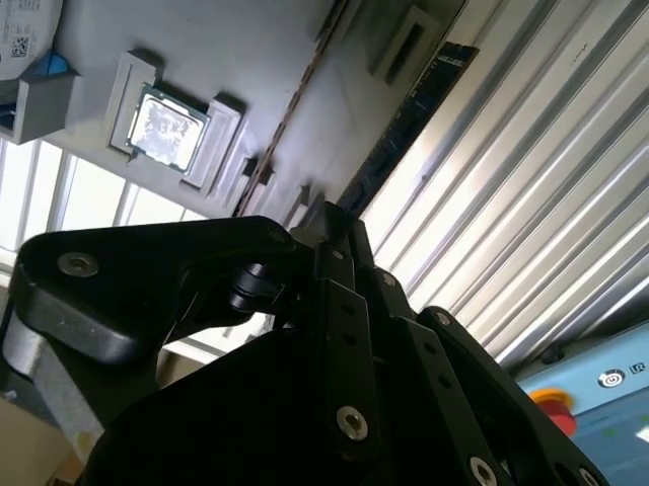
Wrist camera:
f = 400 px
- real distance the ram at [411, 116] to the surface at [24, 22]: 7 inches
- the surface at [214, 128] camera range: 9 inches
- camera depth of the ram at [411, 116]: 6 inches
- deeper object, the surface at [375, 188] vs the surface at [126, 175]: The surface at [126, 175]
- camera depth of the surface at [575, 175]: 10 inches
- viewer distance to the surface at [24, 22]: 7 inches
- camera range to the surface at [593, 84]: 9 inches
- distance camera to the surface at [351, 32]: 8 inches
